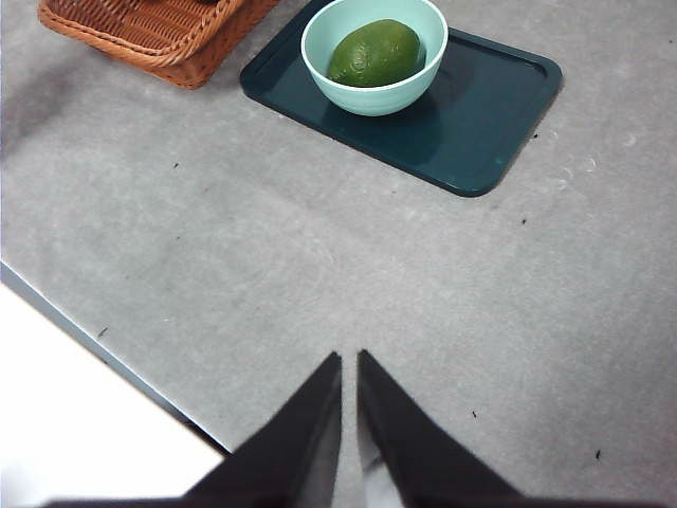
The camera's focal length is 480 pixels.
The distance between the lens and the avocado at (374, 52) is 388 millimeters.
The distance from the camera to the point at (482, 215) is 375 millimeters.
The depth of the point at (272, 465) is 73 millimeters.
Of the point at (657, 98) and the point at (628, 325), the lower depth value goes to the point at (628, 325).
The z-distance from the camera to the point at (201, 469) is 307 millimeters.
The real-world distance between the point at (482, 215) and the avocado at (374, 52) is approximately 158 millimeters.
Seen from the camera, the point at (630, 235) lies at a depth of 353 millimeters.
